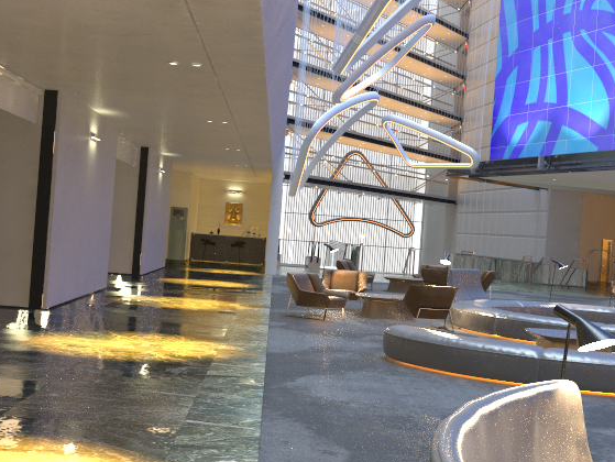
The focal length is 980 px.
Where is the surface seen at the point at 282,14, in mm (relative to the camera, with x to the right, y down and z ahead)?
(-271, -2306, 10368)

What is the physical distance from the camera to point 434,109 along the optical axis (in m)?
56.9

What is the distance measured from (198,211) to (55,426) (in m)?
36.0

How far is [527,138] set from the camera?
127 feet

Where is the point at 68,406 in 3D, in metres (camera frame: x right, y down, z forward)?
(-1.91, 1.40, 7.78)

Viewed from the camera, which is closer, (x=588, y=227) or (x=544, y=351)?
(x=544, y=351)

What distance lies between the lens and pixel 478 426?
10.3 feet

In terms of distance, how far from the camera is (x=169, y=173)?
1215 inches

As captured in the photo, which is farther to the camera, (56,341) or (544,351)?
(56,341)

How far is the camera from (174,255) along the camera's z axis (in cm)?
3788

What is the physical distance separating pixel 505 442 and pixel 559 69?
1385 inches

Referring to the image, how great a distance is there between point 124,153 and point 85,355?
1385 cm

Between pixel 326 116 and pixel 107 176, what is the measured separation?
13.9 metres

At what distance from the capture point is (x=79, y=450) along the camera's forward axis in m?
6.37

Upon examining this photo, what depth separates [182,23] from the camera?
9.45 m

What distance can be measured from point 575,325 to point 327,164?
141 ft

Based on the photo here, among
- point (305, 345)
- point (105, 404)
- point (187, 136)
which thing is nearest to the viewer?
point (105, 404)

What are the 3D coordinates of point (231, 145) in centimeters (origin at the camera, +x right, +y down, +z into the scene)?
(-186, -209, 2384)

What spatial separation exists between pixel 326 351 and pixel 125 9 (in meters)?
5.37

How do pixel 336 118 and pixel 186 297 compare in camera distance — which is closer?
pixel 186 297

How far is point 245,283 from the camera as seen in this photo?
25.9 m

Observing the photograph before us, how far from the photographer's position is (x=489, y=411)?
3.35 metres

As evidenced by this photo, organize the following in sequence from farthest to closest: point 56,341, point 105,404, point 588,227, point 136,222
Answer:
1. point 588,227
2. point 136,222
3. point 56,341
4. point 105,404
